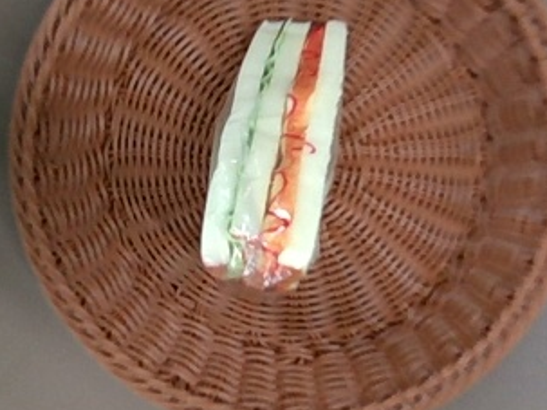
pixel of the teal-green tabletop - not in this picture
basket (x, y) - 454,210
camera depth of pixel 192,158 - 15.7 in
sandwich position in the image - 275,154
